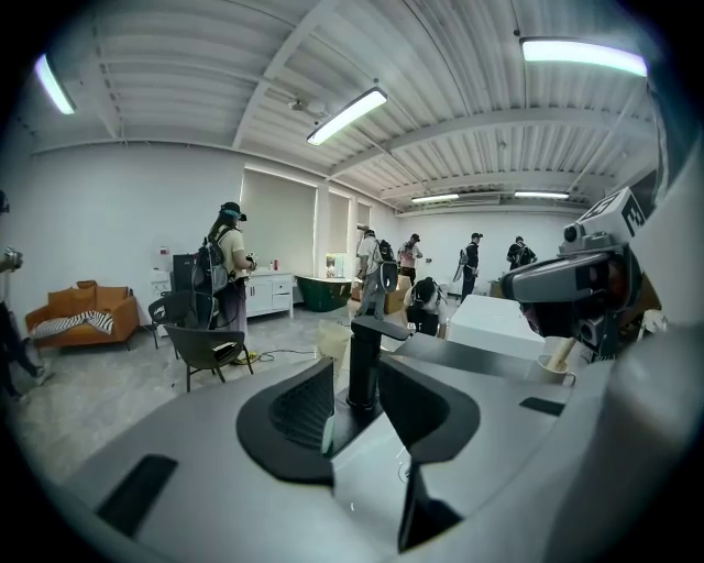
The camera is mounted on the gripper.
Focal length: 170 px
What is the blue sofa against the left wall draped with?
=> The sofa is orange-brown, with a striped cloth on it.
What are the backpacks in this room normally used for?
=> They are used for carrying things on a person's back.
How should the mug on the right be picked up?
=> Grip it by its handle or sides and keep it upright so what is inside doesn't fall out.
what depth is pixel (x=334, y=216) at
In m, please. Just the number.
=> 3.76
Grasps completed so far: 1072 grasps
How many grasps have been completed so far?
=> So far, 1072 grasps have been completed.
